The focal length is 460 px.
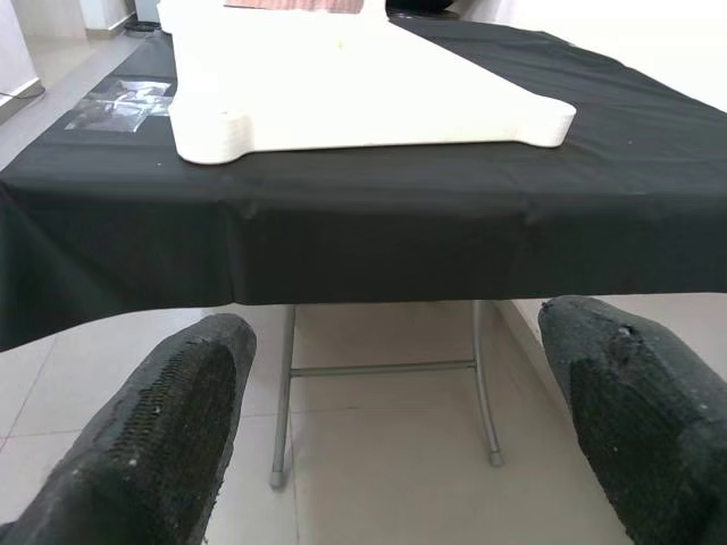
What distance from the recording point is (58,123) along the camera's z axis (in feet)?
1.205

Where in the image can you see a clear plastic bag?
(119,98)

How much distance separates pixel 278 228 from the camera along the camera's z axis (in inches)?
12.34

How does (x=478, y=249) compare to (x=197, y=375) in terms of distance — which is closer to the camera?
(x=197, y=375)

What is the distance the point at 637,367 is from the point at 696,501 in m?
0.019

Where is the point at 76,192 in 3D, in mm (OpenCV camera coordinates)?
(-180, -52, 286)

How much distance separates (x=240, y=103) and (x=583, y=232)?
0.921 ft

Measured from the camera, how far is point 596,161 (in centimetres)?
42.1

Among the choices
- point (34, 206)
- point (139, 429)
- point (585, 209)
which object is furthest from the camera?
point (585, 209)

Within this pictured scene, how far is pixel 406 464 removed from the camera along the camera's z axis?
0.928m

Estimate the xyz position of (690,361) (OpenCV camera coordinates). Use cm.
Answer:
(4.8, 1.3, 6.6)

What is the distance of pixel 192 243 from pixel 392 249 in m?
0.139

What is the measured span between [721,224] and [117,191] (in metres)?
0.477

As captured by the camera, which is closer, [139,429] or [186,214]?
[139,429]

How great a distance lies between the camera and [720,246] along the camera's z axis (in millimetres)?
402

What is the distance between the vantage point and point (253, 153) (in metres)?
0.342

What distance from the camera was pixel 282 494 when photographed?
86.5 cm

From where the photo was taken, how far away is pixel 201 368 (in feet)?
0.247
